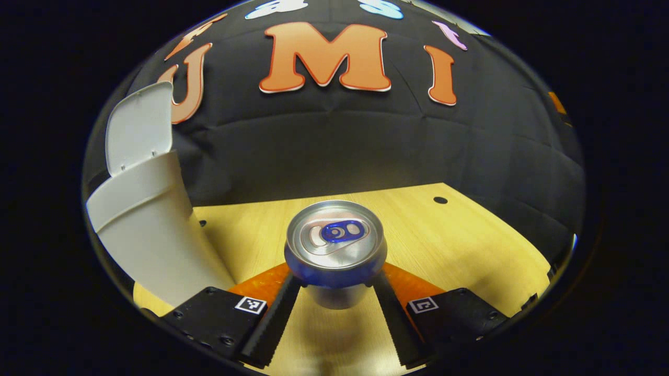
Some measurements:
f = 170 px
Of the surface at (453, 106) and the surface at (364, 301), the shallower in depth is the surface at (364, 301).
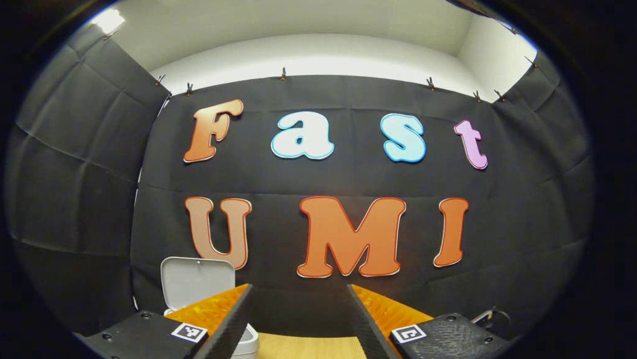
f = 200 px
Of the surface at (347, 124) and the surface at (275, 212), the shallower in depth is the surface at (275, 212).
